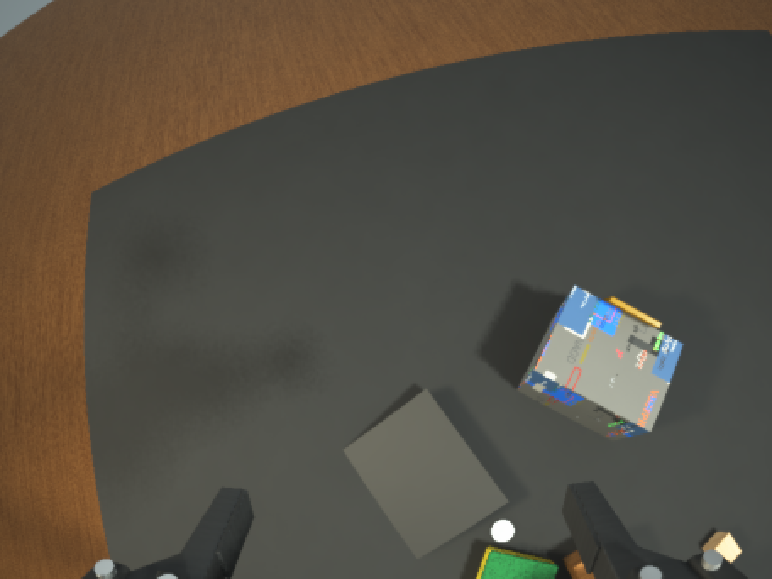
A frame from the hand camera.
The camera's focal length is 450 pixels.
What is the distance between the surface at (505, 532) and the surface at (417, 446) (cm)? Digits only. 10.6
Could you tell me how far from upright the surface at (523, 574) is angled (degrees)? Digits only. 90
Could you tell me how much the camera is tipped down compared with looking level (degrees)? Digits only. 66
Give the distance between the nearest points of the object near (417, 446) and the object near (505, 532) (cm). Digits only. 1.1
